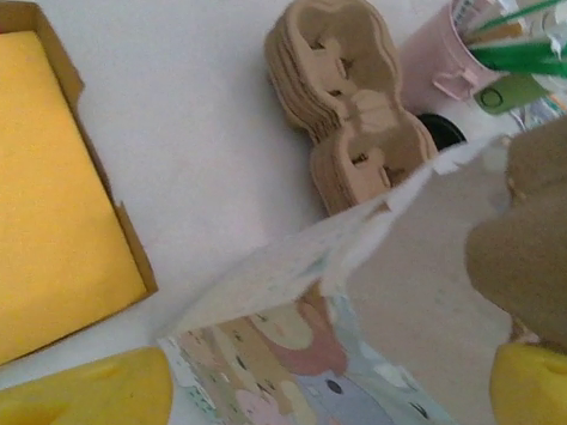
**If the image were rotated a full 360 degrees, which side would the takeout coffee at pixel 441,128 be on, right or left?**
right

**For the pink cup at pixel 447,59 to be deleted by the crop, which half of the frame should be trimmed off, left or right?**
right

